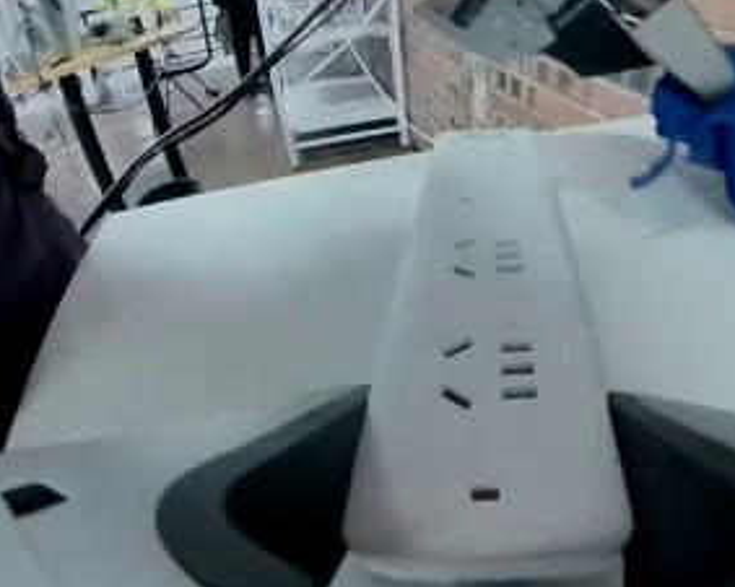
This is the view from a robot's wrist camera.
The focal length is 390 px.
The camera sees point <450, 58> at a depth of 110.4 cm.
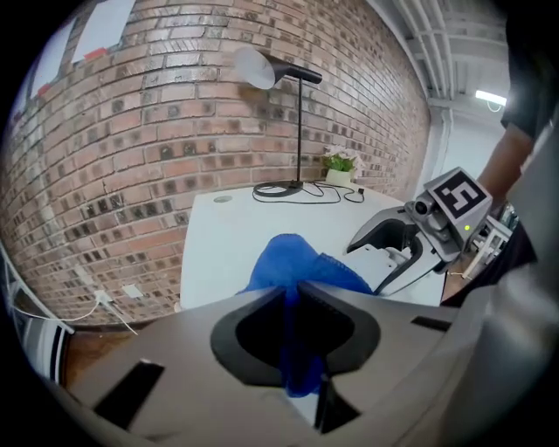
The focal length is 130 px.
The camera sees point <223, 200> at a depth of 37.6 cm.
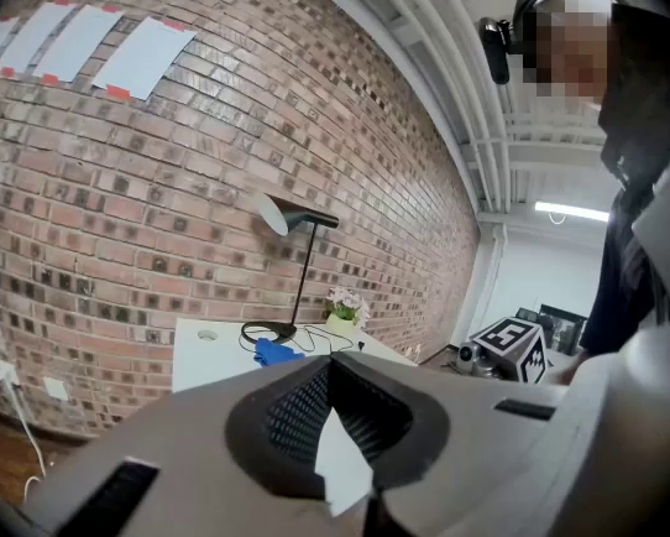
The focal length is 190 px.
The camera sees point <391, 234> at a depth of 107.5 cm.
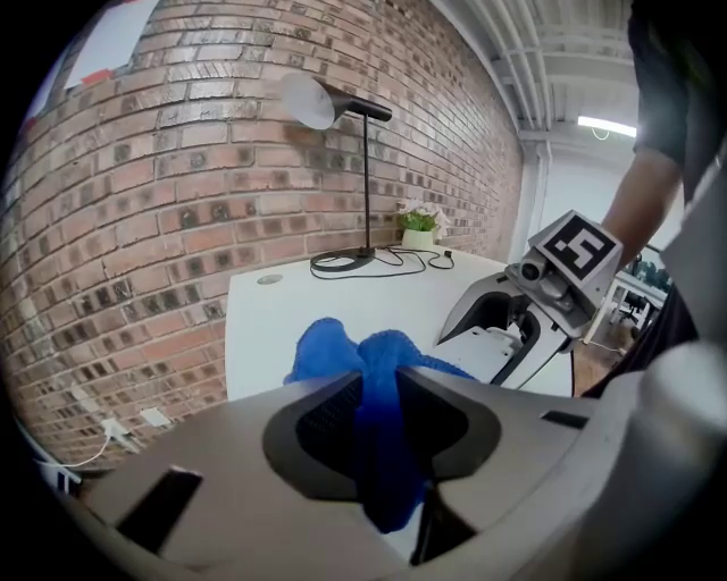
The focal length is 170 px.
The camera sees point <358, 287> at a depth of 33.7 cm.
